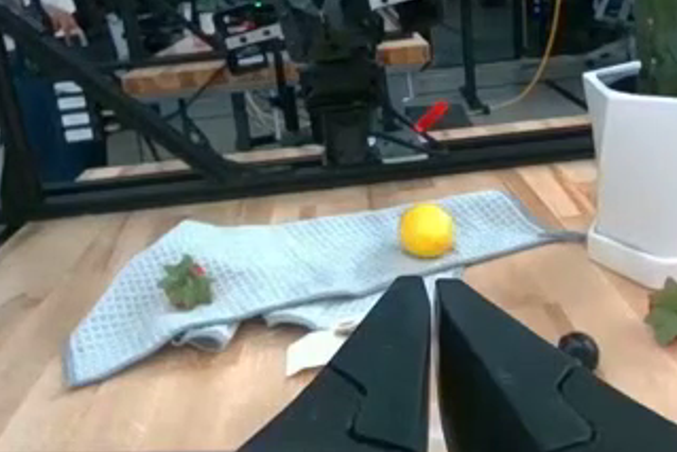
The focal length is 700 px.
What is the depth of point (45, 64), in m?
0.708
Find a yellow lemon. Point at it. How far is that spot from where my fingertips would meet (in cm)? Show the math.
Where the fingertips would meet: pixel (448, 307), depth ≈ 10.9 cm
Yellow lemon: pixel (429, 223), depth ≈ 55.9 cm
Ahead = object depth - fingertip depth = 55.9 - 10.9 = 45.0 cm
Right of the fingertips ≈ 2.9 cm
Down from the fingertips ≈ 1.0 cm
Straight-line distance = √(ahead² + right² + down²) = √(45.0² + 2.9² + 1.0²) = 45.1 cm
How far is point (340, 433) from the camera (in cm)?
6.1
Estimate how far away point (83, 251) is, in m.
0.654
